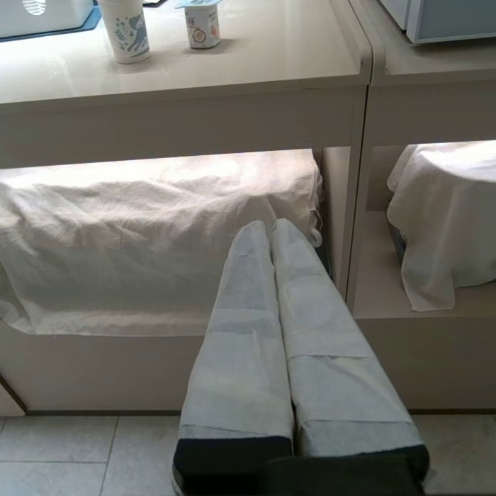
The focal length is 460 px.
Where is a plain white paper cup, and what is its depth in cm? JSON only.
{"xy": [130, 30], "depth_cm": 65.1}
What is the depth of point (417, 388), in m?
1.092
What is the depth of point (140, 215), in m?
0.941
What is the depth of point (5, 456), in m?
1.214
